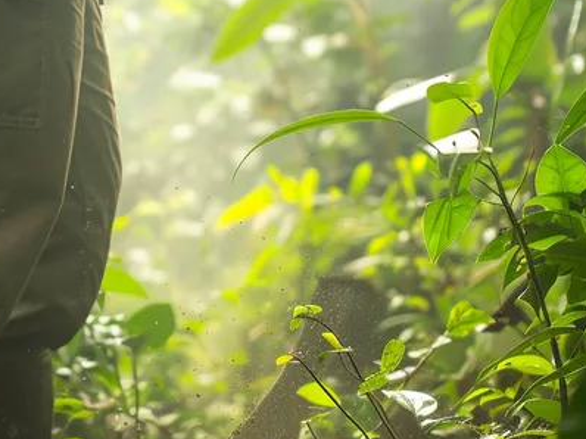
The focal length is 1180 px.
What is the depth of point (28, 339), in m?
1.788
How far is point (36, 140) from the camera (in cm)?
162.9
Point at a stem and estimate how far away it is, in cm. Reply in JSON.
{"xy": [533, 283], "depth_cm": 128.2}
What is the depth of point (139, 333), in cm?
221.9
